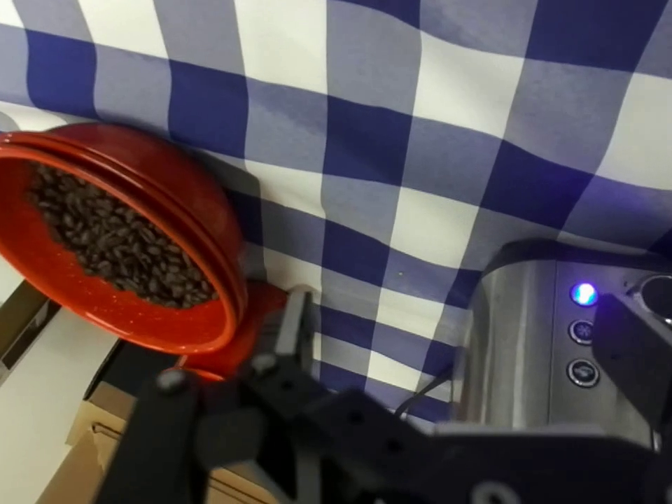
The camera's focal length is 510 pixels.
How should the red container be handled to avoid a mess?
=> Keep it level and move it slowly so the beans inside don't spill out.
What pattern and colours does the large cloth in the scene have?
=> Blue and white checks
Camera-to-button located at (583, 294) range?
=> 216 mm
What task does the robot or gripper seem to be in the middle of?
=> It seems to be making coffee, handling a container of coffee beans near a metal machine.
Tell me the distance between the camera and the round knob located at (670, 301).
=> 197 mm
